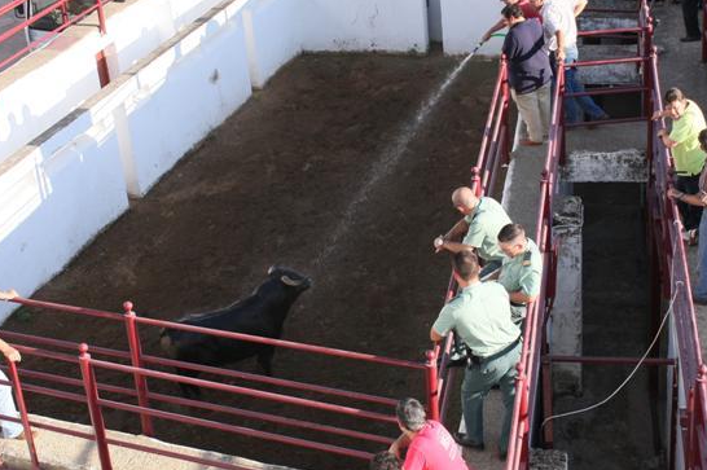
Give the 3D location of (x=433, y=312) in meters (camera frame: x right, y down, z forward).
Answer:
(0.94, 0.92, 13.38)

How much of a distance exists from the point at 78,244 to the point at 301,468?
545cm

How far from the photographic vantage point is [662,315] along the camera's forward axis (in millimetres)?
13209

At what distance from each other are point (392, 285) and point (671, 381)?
13.0 feet

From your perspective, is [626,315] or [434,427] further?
[626,315]

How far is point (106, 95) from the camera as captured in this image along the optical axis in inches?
601

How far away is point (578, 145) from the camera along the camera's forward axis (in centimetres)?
1337

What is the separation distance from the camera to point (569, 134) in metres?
13.7

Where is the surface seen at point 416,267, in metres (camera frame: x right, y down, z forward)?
(0.79, 0.41, 14.30)

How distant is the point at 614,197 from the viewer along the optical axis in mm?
18074

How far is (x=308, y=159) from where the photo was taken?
17179 millimetres

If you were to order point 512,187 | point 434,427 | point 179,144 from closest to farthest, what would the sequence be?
point 434,427
point 512,187
point 179,144

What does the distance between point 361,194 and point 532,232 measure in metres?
4.98

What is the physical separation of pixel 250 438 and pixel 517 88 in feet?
15.7

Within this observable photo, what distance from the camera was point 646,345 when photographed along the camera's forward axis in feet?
47.8

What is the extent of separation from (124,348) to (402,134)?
6464mm

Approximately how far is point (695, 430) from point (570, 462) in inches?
170

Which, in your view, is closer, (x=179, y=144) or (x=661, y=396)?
(x=661, y=396)

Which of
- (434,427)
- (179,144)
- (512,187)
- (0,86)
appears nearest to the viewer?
(434,427)

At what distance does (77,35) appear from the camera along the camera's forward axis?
15.9 metres

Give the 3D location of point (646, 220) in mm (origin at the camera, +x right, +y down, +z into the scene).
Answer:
(4062, -197, 15707)

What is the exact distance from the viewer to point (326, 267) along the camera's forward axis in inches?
569

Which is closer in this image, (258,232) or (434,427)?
(434,427)
